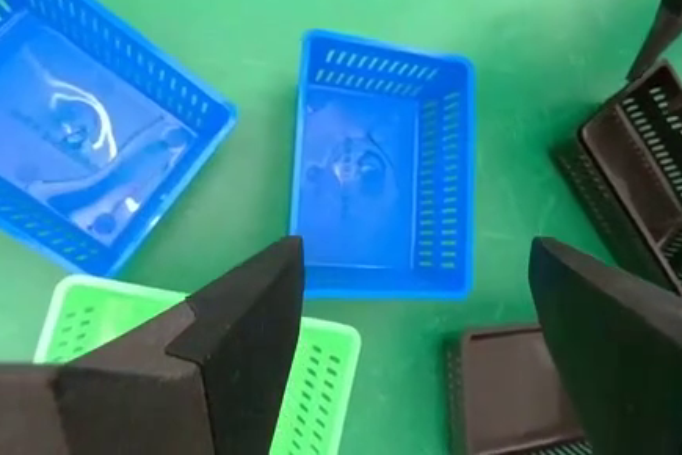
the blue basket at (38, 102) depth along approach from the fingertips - 7.4 in
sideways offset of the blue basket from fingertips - 7.9 in to the left
